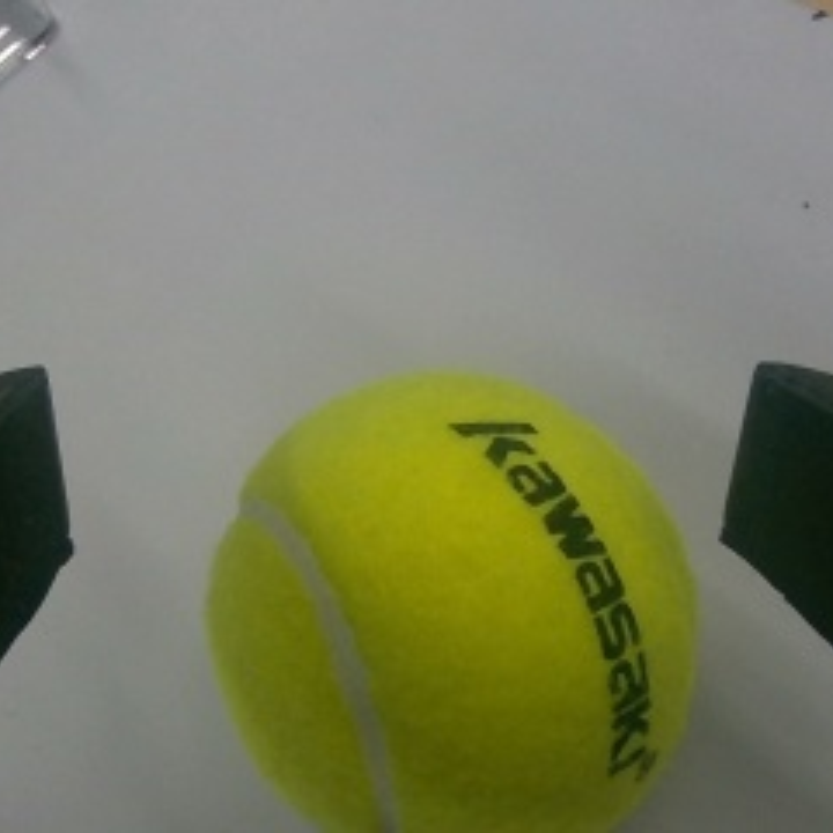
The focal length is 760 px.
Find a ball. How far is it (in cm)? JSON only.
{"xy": [452, 602], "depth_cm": 7.8}
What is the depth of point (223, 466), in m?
0.16
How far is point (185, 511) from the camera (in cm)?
16.2
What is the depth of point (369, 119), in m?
0.20
